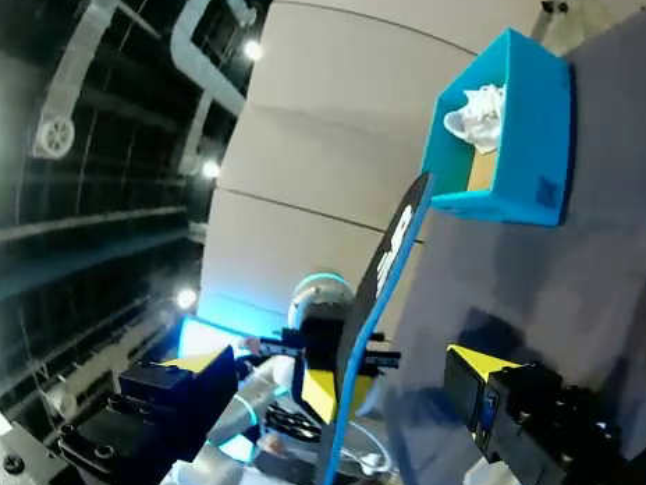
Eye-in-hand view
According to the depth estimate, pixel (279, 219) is 6.4 ft from the camera.
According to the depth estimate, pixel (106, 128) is 10.0 ft from the camera.
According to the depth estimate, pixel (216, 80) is 14.8 ft from the camera.
